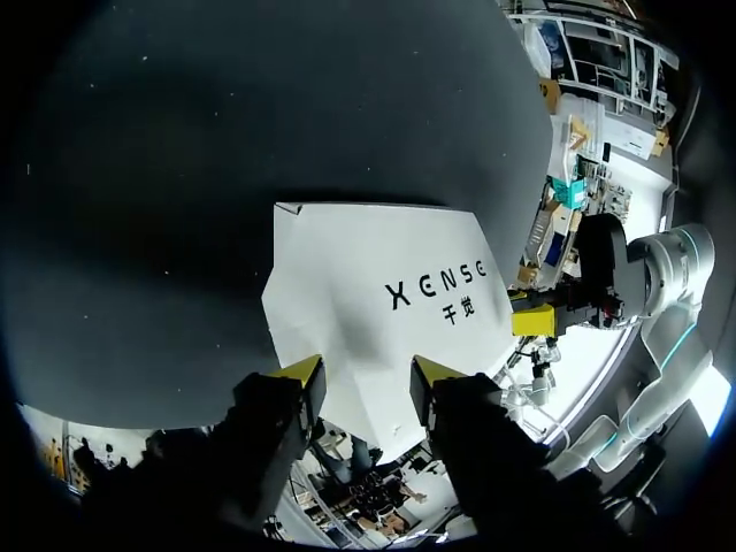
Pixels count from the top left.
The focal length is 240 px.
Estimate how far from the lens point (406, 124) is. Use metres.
0.188 m.
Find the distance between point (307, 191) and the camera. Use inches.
6.4 in.
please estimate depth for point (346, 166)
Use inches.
6.8 in.
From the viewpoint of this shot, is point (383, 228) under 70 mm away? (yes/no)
No.
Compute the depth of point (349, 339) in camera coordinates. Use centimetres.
11.6 cm.
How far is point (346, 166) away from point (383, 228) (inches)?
2.5 in.
